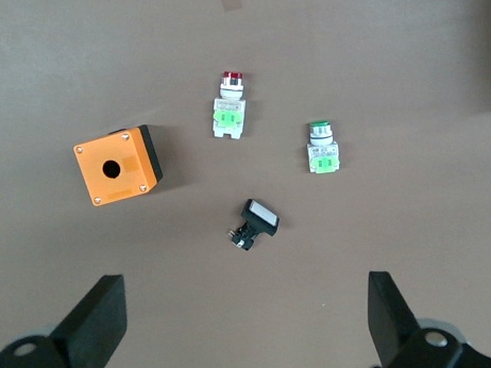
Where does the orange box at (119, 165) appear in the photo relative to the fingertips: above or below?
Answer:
above
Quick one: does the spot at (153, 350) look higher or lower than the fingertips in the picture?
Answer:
lower
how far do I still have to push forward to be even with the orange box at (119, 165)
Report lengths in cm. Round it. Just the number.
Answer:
33
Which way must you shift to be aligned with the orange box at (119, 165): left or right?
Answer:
left
